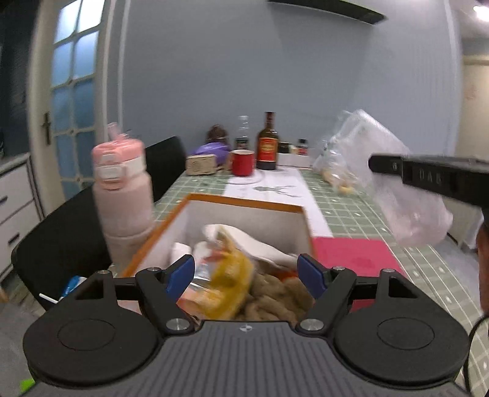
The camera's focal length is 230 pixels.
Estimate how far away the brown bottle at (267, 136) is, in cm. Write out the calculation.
Actual size ≈ 24.1 cm
Edge pixels: (265, 169), (270, 112)
Size in pixels = √((270 - 265)² + (169 - 112)²) = 57 px
Distance = focal length × actual size / size in pixels = 230 × 24.1 / 57 = 97.2 cm
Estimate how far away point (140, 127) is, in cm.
105.0
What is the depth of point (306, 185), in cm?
81.2
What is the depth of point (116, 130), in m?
0.225
